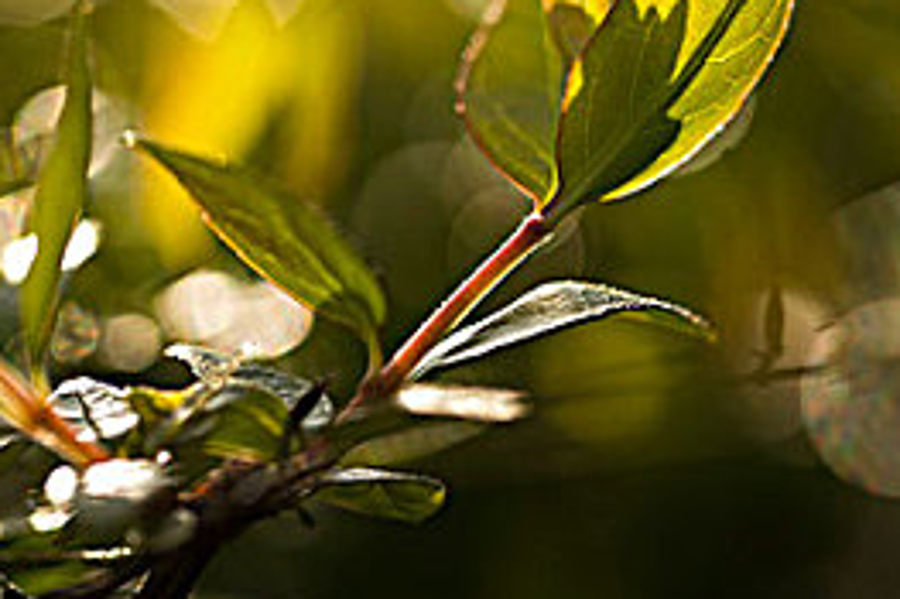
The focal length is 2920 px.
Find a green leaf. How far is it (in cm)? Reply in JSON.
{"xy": [689, 35], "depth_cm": 20.8}
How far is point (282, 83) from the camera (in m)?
0.293
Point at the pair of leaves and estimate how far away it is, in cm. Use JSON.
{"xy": [634, 35], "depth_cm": 20.7}
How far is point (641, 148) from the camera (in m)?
0.209
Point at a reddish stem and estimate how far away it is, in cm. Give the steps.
Location: (456, 306)
Edge pixels: (354, 405), (549, 217)
Size in pixels = sqrt((549 - 354)**2 + (405 - 217)**2) = 271 px
Actual size ~ 2.0 cm
Distance from the camera = focal length * actual size / size in pixels = 2920 * 2.0 / 271 = 21.5 cm
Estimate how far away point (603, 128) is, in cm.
20.9
